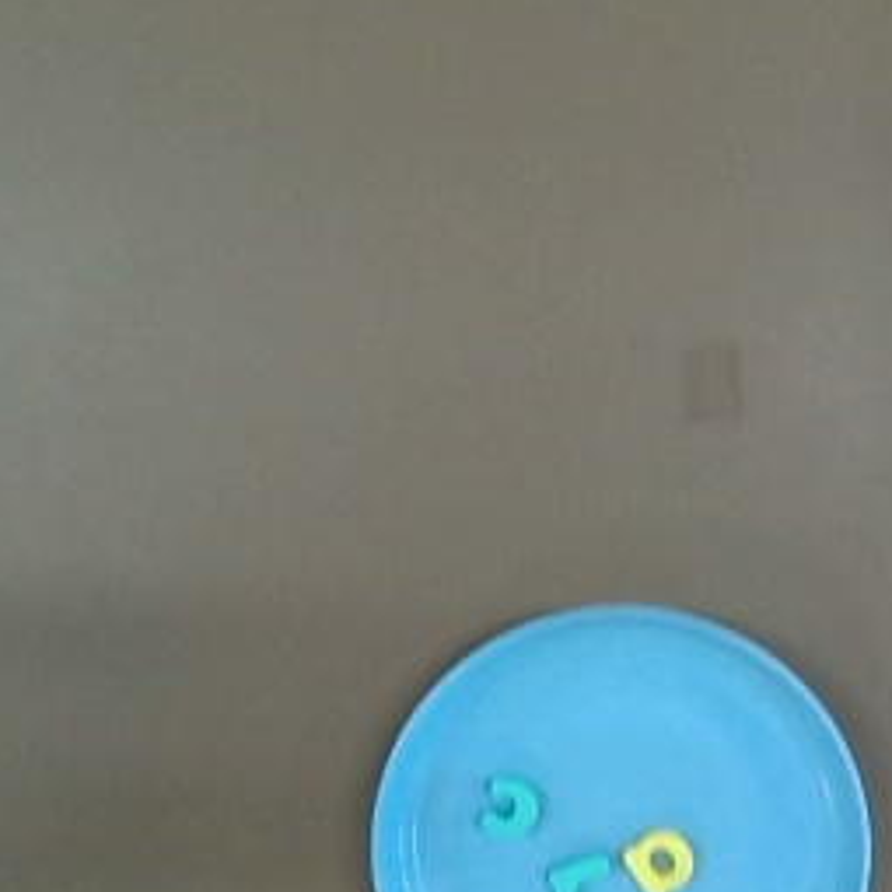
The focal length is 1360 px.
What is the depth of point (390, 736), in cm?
55.8
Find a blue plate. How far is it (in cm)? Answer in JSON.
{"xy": [624, 809], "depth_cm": 55.8}
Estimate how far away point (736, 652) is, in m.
0.543
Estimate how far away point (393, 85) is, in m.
0.526
